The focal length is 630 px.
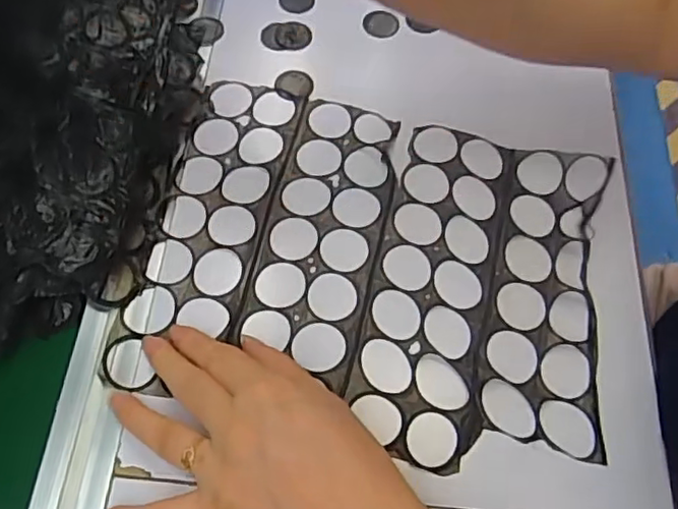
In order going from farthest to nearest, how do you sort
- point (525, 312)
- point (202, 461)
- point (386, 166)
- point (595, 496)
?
point (386, 166), point (525, 312), point (595, 496), point (202, 461)

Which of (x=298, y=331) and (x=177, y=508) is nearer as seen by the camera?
(x=177, y=508)

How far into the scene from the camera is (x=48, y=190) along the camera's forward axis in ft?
1.228

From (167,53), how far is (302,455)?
29.2 centimetres

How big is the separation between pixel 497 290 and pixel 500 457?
10.0 centimetres

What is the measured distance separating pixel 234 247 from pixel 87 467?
0.149 metres

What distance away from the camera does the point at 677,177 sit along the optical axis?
4.119ft

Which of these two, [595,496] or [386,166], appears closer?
[595,496]

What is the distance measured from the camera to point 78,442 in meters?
0.344

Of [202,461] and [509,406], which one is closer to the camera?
[202,461]

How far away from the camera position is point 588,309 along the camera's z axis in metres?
0.384

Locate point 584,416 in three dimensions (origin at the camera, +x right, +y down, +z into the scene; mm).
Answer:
(138, 91, 357)

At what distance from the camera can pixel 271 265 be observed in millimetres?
391

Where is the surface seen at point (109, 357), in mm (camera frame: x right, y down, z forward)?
(-132, 59, 359)

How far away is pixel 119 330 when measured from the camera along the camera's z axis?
0.367m

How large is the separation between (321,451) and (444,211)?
0.620 ft

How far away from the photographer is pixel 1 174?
0.377m

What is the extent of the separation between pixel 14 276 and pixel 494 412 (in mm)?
280

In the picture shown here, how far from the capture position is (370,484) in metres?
0.285

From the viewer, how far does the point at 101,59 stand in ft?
1.365

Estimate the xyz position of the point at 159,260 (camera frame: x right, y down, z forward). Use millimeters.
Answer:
(-112, 3, 388)

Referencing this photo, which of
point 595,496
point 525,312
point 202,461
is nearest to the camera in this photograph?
point 202,461
